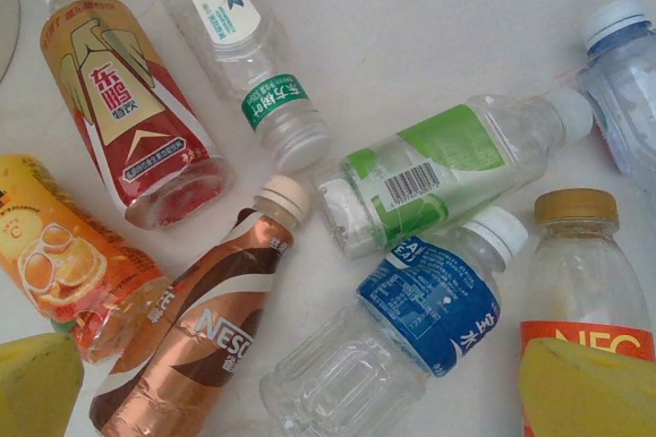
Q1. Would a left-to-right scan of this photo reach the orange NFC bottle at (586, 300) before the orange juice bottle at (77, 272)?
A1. no

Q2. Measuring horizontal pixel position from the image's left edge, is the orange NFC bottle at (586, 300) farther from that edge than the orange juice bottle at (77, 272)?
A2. yes

